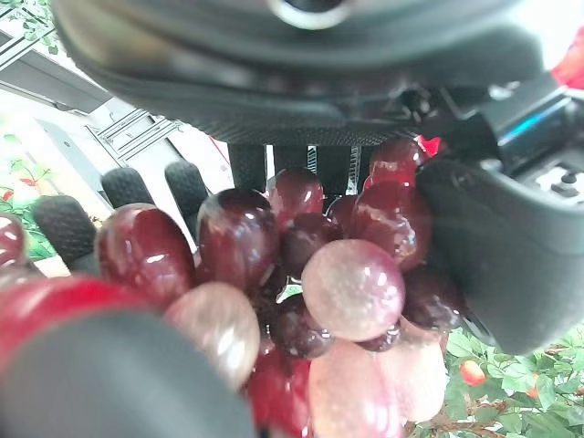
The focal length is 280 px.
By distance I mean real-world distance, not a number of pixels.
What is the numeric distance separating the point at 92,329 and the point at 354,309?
0.194 ft

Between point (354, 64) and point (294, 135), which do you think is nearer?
point (354, 64)

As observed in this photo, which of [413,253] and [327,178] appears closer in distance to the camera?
[413,253]

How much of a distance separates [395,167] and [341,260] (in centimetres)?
4.2

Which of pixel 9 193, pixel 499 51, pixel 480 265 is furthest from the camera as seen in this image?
pixel 9 193

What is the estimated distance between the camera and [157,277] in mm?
78

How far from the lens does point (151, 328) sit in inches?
2.47

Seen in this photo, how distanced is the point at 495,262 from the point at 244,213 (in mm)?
67

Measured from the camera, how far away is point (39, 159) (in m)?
0.66

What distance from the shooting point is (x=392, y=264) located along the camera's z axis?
0.08m

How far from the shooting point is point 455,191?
0.211ft

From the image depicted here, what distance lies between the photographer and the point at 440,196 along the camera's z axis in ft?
0.23

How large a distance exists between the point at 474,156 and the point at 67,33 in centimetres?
8.1

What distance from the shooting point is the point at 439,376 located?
9.3 cm

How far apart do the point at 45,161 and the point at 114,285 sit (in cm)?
85.9

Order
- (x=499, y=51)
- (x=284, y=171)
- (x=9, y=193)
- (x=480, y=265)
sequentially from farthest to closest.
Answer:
(x=9, y=193) → (x=284, y=171) → (x=480, y=265) → (x=499, y=51)

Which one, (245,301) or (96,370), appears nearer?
(96,370)

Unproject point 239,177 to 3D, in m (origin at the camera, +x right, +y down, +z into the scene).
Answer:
(-0.029, -0.022, 0.122)

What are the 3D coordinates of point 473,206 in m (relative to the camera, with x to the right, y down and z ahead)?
(0.038, -0.005, 0.063)

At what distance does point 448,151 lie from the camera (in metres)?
0.07

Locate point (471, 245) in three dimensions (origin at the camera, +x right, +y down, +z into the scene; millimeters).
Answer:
(40, 4, 67)

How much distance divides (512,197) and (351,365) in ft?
0.21

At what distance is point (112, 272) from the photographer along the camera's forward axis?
0.08 meters
